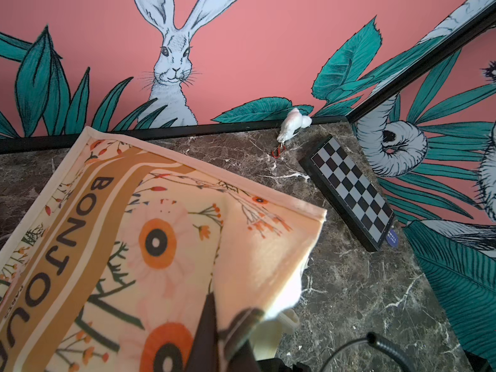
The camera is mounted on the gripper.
Question: Moving sideways at a steady speed, the chessboard @ (x=366, y=212) would exit the picture quickest by heading which way, left or right?
Answer: right

Question: If this photo were flipped top-to-bottom, on which side of centre would the chessboard @ (x=366, y=212) be: left or right?
Answer: right

